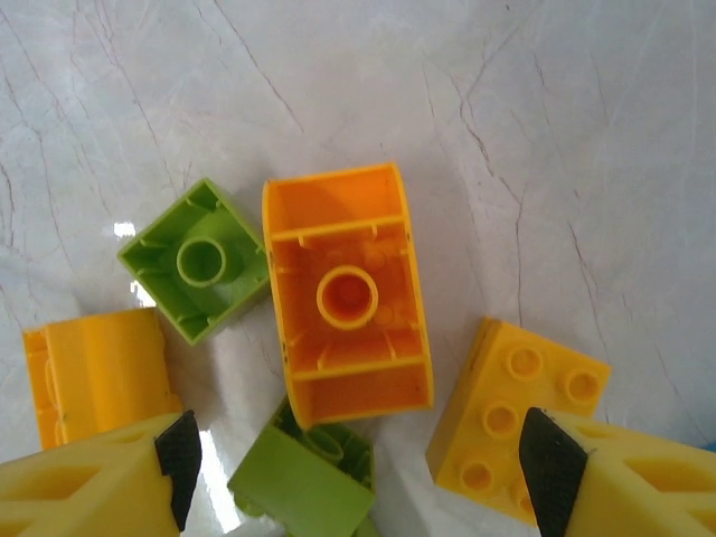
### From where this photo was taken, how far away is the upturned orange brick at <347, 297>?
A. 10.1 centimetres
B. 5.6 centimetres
A.

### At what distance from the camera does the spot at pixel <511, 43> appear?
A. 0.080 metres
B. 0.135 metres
B.

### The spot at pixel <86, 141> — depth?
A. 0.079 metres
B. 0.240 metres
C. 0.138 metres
C.

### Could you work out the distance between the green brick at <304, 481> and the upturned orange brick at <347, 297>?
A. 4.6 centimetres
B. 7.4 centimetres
A.

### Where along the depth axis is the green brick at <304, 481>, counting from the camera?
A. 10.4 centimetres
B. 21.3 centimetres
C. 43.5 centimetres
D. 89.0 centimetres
A.

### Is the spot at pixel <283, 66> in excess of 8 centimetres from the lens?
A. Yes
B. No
A.

